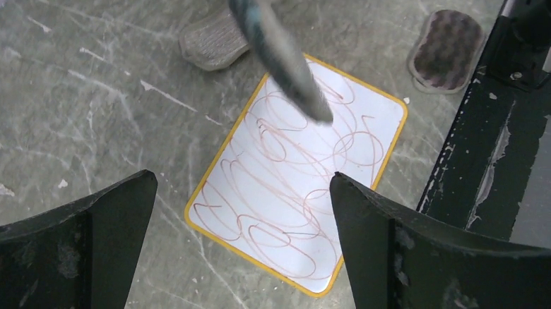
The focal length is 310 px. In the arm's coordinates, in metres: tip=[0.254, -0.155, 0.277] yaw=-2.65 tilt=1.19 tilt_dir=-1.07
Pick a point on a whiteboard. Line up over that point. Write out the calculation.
Whiteboard: at (259, 206)
Going straight down, the gripper lands at: (249, 213)
Gap right in the image ≈ 0.014 m
Gap up in the image ≈ 0.009 m
Image right, in the arm's axes = (cos(yaw), sin(yaw)) = (cos(-2.65), sin(-2.65)) = (-0.882, -0.472)
Image up, in the arm's axes = (-sin(yaw), cos(yaw)) = (0.472, -0.882)
Move = gap right × image right + gap up × image up = 0.014 × (-0.882, -0.472) + 0.009 × (0.472, -0.882) = (-0.008, -0.015) m
New position = tip + move = (0.254, -0.155) + (-0.008, -0.015) = (0.246, -0.170) m
Distance to move = √((-0.008)² + (-0.015)²) = 0.017 m
Lined up before moving (within 0.02 m)? 0.017 < 0.02, so yes
